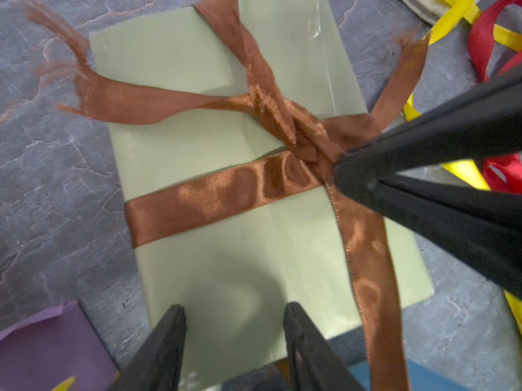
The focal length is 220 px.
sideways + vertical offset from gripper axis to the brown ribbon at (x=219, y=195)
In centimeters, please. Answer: Shift 0.5 centimeters to the left and 4.1 centimeters up.
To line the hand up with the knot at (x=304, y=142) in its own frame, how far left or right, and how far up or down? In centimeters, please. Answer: Aligning the claw with the knot at (x=304, y=142) in the end effector's frame takes 3.5 centimeters to the right and 6.1 centimeters up.
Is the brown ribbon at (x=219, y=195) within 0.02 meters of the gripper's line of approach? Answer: No
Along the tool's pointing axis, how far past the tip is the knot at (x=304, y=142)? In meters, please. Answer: Approximately 0.041 meters.
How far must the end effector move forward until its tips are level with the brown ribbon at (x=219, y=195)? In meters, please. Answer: Looks like 0.028 meters.
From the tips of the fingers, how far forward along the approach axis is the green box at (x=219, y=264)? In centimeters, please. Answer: Around 1.1 centimeters to go.
